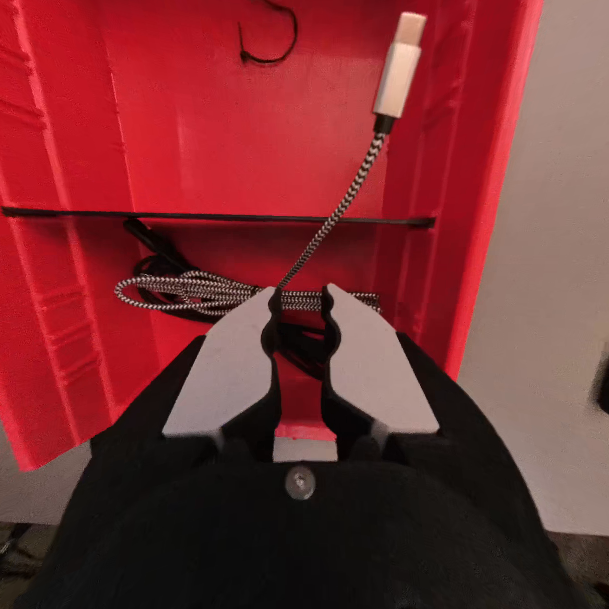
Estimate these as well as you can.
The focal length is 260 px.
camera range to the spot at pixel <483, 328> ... 20.3 cm.
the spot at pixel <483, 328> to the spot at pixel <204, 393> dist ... 21.5 cm.
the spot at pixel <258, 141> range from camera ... 17.3 cm.
